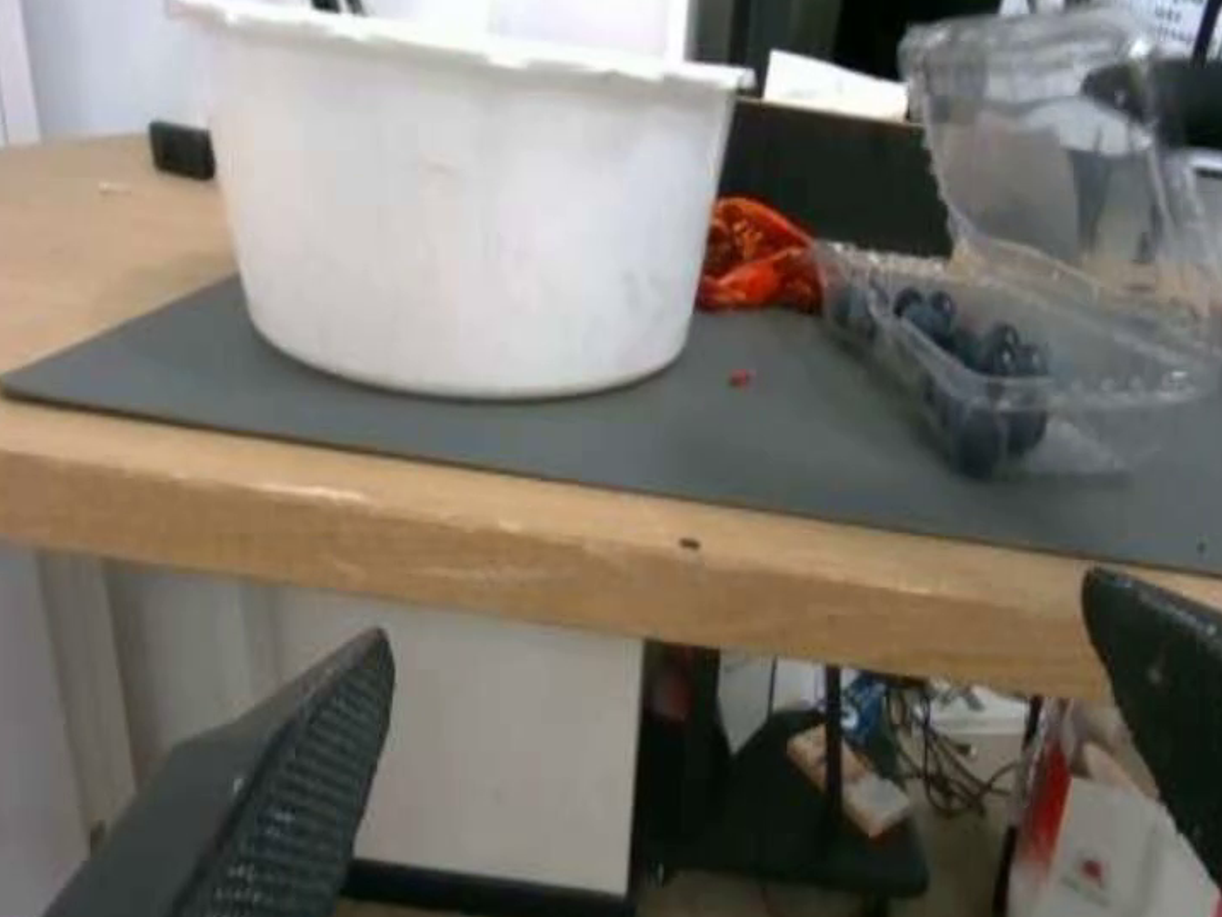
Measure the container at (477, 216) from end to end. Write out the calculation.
True size ≈ 17.8 cm
Edge pixels: (221, 181), (701, 247)
Size in pixels = √((701 − 221)² + (247 − 181)²) = 485 px
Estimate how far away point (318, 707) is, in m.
0.09
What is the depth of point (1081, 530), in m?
0.27
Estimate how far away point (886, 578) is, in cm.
23.2
